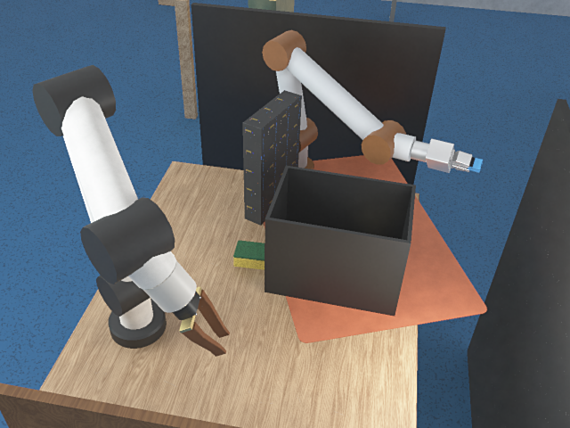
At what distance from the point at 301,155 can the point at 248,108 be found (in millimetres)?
387

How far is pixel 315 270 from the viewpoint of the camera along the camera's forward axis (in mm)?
1289

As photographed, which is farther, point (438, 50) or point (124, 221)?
point (438, 50)

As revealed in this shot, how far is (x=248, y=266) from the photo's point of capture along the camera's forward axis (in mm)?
1421

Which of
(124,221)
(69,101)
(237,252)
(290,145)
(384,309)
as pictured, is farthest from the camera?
(290,145)

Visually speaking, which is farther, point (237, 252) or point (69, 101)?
point (237, 252)

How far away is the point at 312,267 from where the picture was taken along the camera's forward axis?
4.214 feet

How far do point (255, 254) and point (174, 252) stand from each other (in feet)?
0.685

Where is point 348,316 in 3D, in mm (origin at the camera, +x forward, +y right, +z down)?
(1319, 141, 229)

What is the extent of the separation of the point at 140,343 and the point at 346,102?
0.736m

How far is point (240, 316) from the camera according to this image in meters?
1.314

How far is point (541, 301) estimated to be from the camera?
135.1cm

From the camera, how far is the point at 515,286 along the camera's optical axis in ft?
5.195

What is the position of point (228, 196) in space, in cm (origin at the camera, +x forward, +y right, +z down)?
(164.1, -15.6, -4.8)

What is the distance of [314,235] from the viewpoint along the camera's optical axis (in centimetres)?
122.7

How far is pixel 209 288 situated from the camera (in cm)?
137.5

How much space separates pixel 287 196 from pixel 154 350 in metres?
0.468
